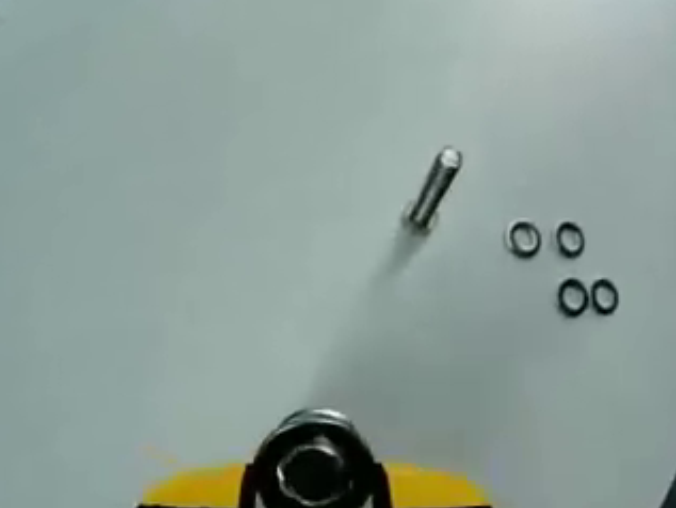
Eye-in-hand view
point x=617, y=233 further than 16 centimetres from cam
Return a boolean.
True
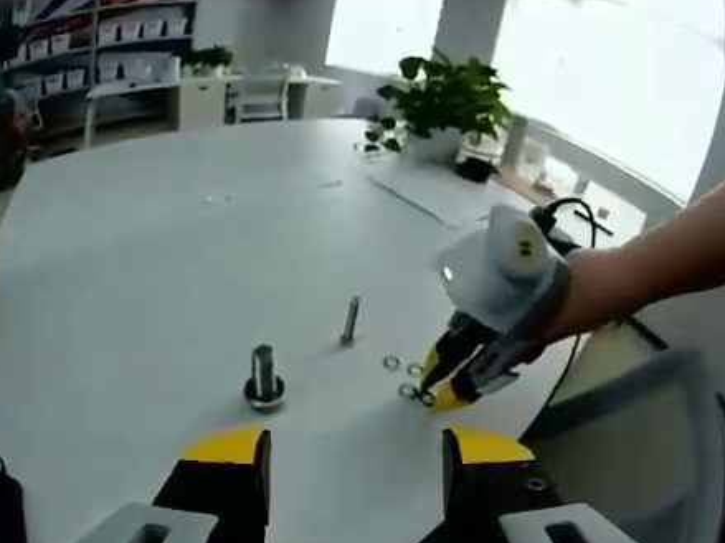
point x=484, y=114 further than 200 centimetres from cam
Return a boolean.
False
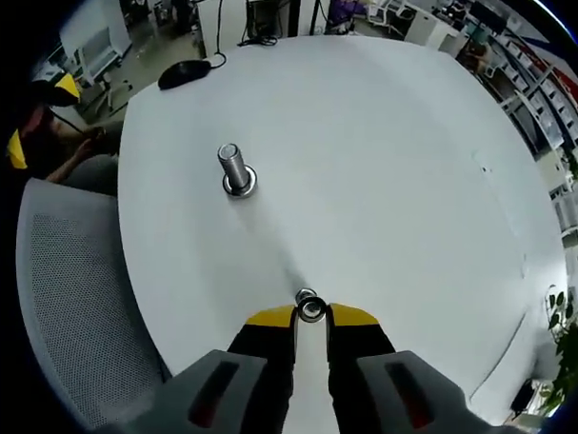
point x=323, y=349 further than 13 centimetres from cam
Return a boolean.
True
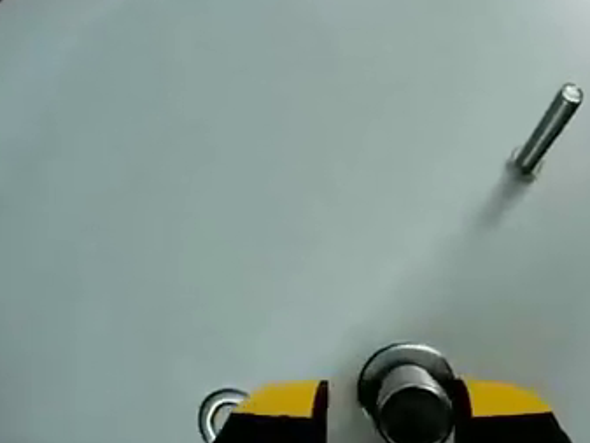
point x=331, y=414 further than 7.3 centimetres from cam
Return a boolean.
True
